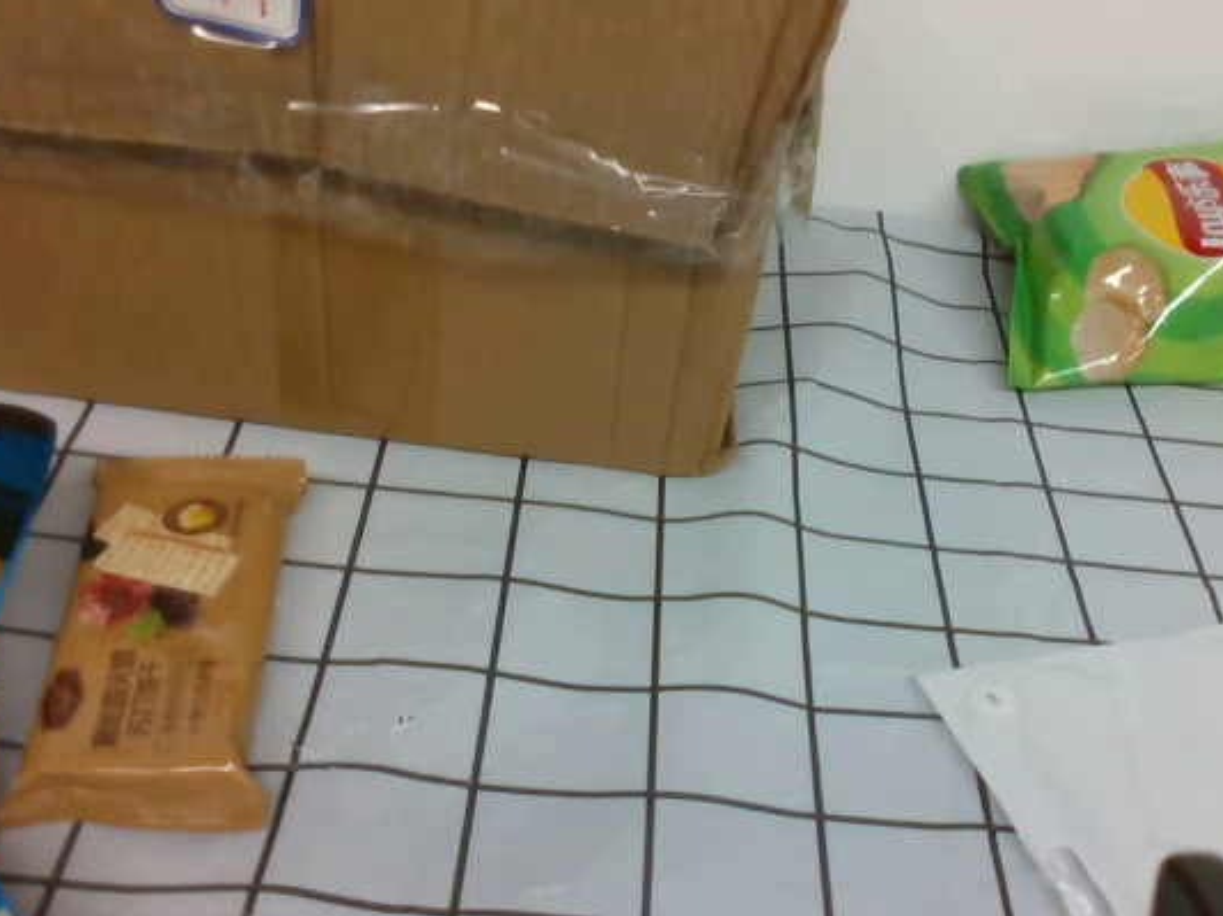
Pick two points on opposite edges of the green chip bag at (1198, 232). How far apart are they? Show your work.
Physical size ~ 9.7 cm
Edge pixels: (1191, 148), (1211, 381)
Size in pixels = sqrt((1211 - 1191)**2 + (381 - 148)**2) = 234 px
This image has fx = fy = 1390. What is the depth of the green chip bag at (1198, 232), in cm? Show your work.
Distance from the camera = focal length * physical size / size in pixels = 1390 * 9.7 / 234 = 57.6 cm
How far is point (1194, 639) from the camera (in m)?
0.464
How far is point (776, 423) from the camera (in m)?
0.511
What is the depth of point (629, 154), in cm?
38.8
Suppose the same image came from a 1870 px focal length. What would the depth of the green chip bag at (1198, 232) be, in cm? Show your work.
Distance from the camera = focal length * physical size / size in pixels = 1870 * 9.7 / 234 = 77.5 cm
